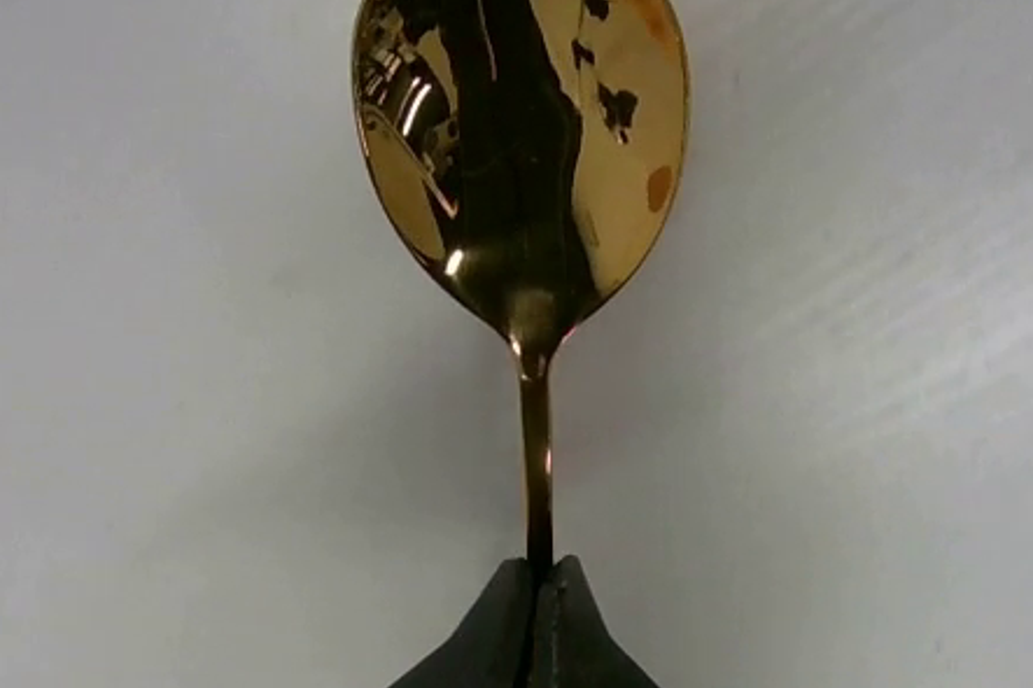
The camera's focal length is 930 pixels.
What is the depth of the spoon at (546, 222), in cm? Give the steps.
Real size ≈ 3.5 cm
Edges: (427, 272), (679, 168)
Size in the image = √((679 − 427)² + (272 − 168)²) = 273 px
Depth = focal length × real size ÷ size in the image = 930 × 3.5 ÷ 273 = 11.9 cm
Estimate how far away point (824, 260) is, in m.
0.149
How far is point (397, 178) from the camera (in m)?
0.114
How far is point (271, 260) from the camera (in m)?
0.153
